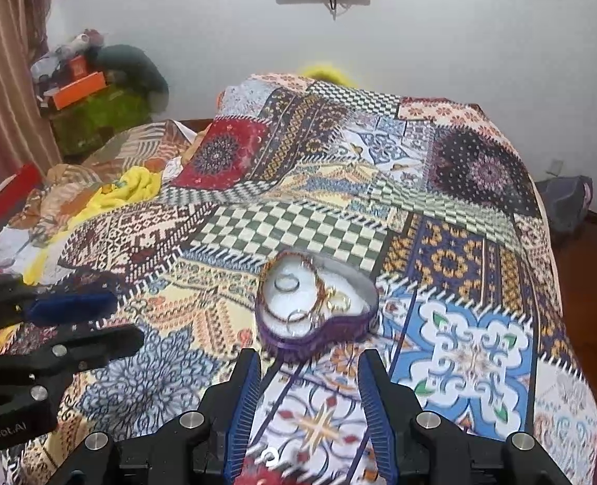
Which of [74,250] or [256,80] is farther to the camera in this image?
[256,80]

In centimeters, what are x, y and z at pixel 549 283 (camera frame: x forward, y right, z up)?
(36.4, 36.5, -4.7)

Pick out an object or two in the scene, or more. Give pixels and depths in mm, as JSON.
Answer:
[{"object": "purple heart-shaped box", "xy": [316, 337], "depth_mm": 232}, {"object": "patchwork bedspread", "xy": [472, 353], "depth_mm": 234}]

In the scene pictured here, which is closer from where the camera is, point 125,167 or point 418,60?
point 125,167

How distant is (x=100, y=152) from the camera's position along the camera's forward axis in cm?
110.3

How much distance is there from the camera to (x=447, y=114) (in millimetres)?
696

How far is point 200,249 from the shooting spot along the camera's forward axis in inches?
13.81

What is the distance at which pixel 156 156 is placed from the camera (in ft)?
3.30

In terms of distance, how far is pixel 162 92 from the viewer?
162.9 centimetres

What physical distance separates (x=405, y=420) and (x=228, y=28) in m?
1.70

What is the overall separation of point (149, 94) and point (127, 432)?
1.91 metres

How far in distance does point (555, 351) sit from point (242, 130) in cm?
68.5

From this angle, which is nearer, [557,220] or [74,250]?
[74,250]

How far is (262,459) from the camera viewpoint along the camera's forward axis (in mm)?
171

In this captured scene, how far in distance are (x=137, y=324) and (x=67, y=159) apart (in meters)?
1.82

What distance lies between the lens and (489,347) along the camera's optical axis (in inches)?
9.35

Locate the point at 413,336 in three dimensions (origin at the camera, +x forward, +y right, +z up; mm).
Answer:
(256, 99, -79)

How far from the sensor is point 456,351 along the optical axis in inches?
9.32
